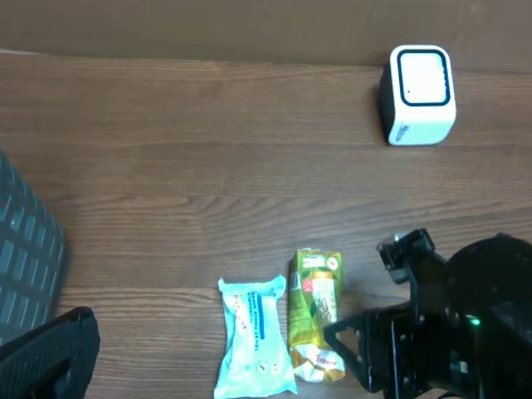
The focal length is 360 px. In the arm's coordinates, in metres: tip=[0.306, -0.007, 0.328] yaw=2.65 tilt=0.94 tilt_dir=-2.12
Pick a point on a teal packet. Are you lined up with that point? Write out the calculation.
Teal packet: at (255, 376)
Where the gripper would land if lowered vertically: (255, 371)
Error right in the picture ≈ 0.000 m
Error up in the picture ≈ -0.004 m
Picture right, in the arm's axes = (cos(yaw), sin(yaw)) = (cos(2.65), sin(2.65)) = (-0.882, 0.472)
Picture up, in the arm's axes = (-sin(yaw), cos(yaw)) = (-0.472, -0.882)
Move = error right · picture right + error up · picture up = 0.000 · (-0.882, 0.472) + (-0.004) · (-0.472, -0.882) = (0.002, 0.004) m
Goal = tip + move = (0.306, -0.007) + (0.002, 0.004) = (0.308, -0.003) m
Distance to move = √(0.002² + 0.004²) = 0.004 m
Lined up (within 0.02 m)? 0.004 < 0.02, so yes
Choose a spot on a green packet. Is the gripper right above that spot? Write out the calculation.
Green packet: at (317, 265)
Where the gripper would land if lowered vertically: (255, 371)
Error right in the picture ≈ 0.064 m
Error up in the picture ≈ 0.107 m
Picture right, in the arm's axes = (cos(yaw), sin(yaw)) = (cos(2.65), sin(2.65)) = (-0.882, 0.472)
Picture up, in the arm's axes = (-sin(yaw), cos(yaw)) = (-0.472, -0.882)
Move = error right · picture right + error up · picture up = 0.064 · (-0.882, 0.472) + 0.107 · (-0.472, -0.882) = (-0.107, -0.064) m
Goal = tip + move = (0.306, -0.007) + (-0.107, -0.064) = (0.199, -0.071) m
Distance to move = √((-0.107)² + (-0.064)²) = 0.125 m
Lined up (within 0.02 m)? 0.125 ≥ 0.02, so no
